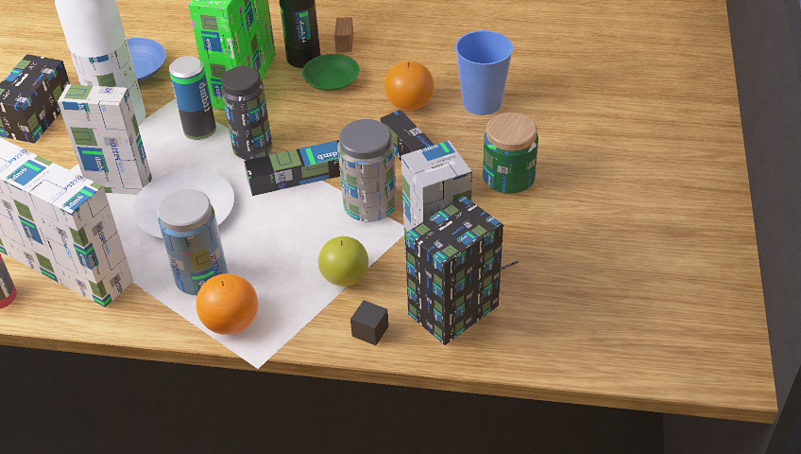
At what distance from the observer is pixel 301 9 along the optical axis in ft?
5.656

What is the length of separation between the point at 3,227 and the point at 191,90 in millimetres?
347

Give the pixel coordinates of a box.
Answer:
[106,137]

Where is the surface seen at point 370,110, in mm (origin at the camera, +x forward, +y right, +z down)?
(1720, -49, -193)

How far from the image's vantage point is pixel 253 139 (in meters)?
1.604

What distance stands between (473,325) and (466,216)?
0.548ft

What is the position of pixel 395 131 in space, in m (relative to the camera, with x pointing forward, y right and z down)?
(1.607, -0.008, -0.147)

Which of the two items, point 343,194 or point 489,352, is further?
point 343,194

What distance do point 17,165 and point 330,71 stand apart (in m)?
0.600

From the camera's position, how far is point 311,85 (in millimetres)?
1740

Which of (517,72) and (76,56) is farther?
(517,72)

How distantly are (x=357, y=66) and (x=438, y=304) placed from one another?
23.23 inches

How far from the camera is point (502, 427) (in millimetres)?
2262

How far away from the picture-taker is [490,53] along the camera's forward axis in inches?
66.78

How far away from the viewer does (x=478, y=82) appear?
1645 millimetres

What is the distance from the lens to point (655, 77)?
1.759 meters

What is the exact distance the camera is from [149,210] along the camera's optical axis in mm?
1555

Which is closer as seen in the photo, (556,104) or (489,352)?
(489,352)
